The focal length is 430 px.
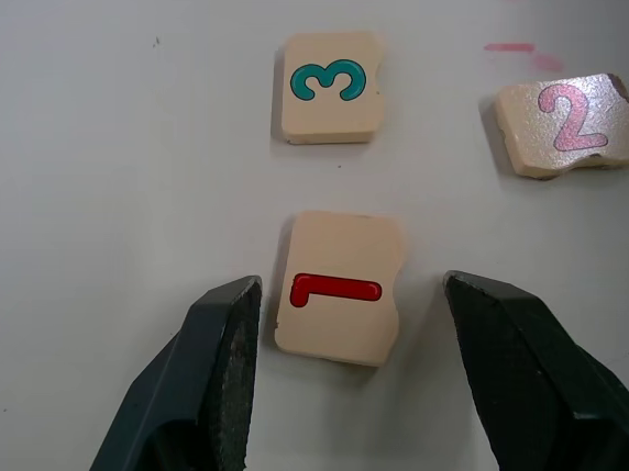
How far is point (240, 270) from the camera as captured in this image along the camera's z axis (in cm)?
11.0

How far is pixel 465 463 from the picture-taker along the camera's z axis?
90mm

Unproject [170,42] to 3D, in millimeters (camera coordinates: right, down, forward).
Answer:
(-46, -62, 138)

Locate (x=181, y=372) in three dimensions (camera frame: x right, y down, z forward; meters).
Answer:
(-0.019, 0.020, 0.062)

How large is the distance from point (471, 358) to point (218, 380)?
4.9cm

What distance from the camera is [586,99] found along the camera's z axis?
0.11m

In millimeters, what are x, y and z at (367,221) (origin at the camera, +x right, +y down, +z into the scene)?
(13, -3, 105)

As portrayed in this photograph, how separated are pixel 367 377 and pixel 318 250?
31mm

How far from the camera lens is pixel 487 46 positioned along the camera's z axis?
130 millimetres

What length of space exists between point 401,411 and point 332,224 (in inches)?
1.79

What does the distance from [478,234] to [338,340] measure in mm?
46

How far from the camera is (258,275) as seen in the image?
109mm

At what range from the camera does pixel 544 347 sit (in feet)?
0.21

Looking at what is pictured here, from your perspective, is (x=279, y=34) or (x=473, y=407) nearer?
(x=473, y=407)

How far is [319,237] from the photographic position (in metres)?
0.10

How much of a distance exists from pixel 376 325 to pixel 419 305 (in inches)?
0.57

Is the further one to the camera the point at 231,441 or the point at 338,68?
the point at 338,68

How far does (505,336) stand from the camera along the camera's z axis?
72 mm

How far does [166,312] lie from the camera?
0.351ft

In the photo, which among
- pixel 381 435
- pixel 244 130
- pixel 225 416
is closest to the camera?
pixel 225 416

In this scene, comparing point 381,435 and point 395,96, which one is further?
point 395,96

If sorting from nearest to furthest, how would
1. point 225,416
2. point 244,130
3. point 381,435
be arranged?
point 225,416
point 381,435
point 244,130
